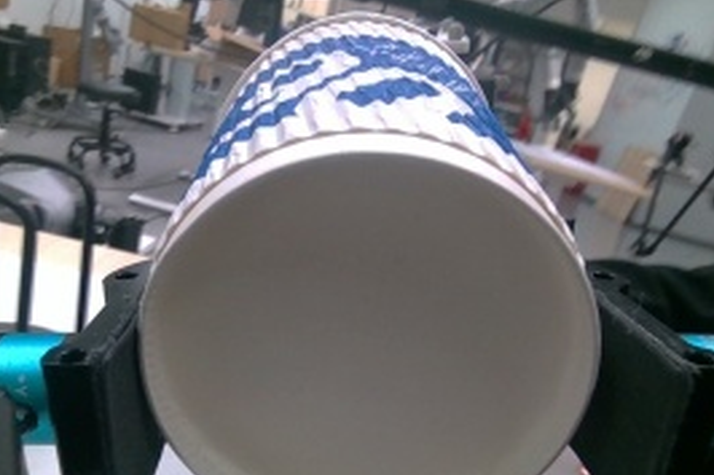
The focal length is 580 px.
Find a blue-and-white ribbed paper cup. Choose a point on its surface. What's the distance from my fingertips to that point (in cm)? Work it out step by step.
Where the fingertips would meet: at (356, 330), depth ≈ 11.4 cm
Blue-and-white ribbed paper cup: at (371, 320), depth ≈ 7.7 cm
Forward = object depth - fingertip depth = 7.7 - 11.4 = -3.7 cm
Right of the fingertips ≈ -0.1 cm
Down from the fingertips ≈ -0.4 cm
Straight-line distance = sqrt(forward^2 + right^2 + down^2) = sqrt((-3.7)^2 + (-0.1)^2 + (-0.4)^2) = 3.7 cm
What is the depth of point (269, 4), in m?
2.787
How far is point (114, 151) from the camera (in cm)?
320.1
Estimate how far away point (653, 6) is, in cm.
370.1
